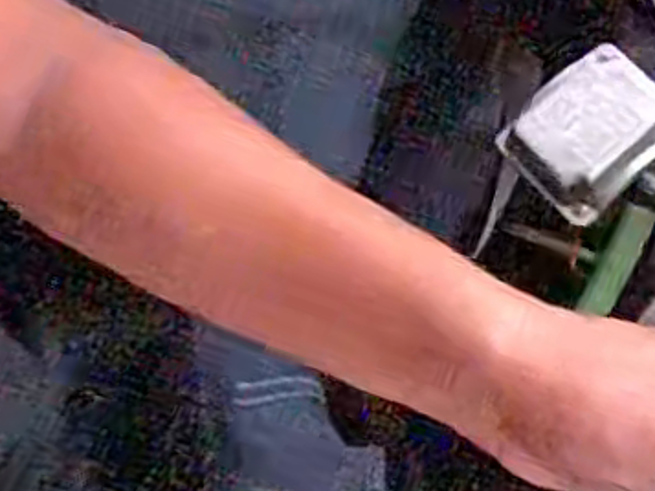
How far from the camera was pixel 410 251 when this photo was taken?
0.32 m

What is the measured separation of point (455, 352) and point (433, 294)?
21 millimetres

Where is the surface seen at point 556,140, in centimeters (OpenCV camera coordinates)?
(12.0, -5.5, 52.7)

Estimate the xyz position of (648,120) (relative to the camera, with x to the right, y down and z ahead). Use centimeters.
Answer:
(16.8, -6.6, 51.9)

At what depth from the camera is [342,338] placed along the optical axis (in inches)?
12.96

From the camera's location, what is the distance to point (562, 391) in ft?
0.88

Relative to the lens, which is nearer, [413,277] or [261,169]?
[413,277]

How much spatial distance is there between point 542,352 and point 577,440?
0.088 feet

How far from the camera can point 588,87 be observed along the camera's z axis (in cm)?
53.0

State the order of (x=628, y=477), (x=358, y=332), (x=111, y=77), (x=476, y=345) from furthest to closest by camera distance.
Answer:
(x=111, y=77) → (x=358, y=332) → (x=476, y=345) → (x=628, y=477)

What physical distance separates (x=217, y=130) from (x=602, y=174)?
235mm

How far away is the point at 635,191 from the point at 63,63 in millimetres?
292

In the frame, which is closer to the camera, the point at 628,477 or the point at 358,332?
the point at 628,477

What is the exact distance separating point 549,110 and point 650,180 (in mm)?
66

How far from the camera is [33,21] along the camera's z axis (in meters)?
0.38

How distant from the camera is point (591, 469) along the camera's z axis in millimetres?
262

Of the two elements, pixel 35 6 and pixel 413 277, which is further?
pixel 35 6

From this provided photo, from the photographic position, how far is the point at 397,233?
0.33 metres

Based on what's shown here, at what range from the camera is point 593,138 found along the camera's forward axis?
1.712 ft

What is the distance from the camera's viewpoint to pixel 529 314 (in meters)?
0.29

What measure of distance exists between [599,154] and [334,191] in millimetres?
220

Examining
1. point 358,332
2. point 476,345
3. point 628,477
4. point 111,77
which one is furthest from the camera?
point 111,77

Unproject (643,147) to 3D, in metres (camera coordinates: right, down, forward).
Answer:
(0.165, -0.051, 0.518)
